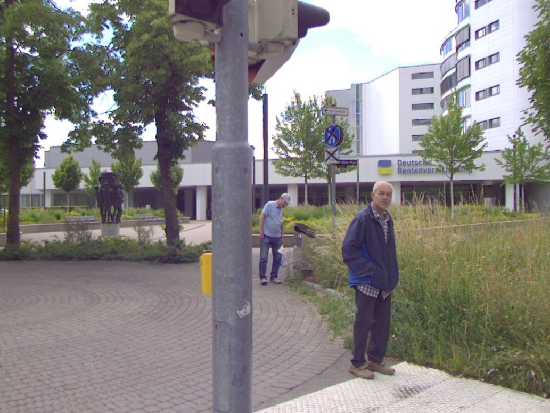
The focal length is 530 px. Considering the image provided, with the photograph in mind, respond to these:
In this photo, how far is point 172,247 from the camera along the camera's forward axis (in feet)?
44.0

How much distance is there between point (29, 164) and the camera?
676 inches

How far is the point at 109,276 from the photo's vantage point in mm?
10606

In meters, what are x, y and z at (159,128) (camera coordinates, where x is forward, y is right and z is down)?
(15.51, -3.48, -2.24)

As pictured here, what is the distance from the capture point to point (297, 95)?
90.1 feet

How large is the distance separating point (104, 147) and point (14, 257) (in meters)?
3.81

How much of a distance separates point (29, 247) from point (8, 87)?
5.10m

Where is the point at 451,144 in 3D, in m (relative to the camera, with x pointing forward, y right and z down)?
(28.80, 9.04, -3.09)

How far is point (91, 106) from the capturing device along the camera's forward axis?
16487 mm

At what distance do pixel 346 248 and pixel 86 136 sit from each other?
14238 mm

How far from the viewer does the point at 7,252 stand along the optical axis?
528 inches

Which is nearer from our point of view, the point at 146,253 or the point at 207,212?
the point at 146,253

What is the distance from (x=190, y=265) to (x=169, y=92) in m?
4.73

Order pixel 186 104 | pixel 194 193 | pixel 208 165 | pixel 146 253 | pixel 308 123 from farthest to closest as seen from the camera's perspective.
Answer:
pixel 194 193 > pixel 208 165 > pixel 308 123 > pixel 186 104 > pixel 146 253

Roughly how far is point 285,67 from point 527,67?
39.0 feet

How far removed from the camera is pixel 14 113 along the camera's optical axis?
15524 mm

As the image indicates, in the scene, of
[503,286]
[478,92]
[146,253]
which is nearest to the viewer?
[503,286]

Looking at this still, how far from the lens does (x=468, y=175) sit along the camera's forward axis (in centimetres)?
4938

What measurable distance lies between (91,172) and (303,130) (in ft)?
99.1

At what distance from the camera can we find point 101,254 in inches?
549

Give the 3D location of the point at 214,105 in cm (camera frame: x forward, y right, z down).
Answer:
(1491, -175, -276)

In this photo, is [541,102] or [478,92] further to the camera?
[478,92]

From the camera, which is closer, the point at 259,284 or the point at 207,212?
the point at 259,284
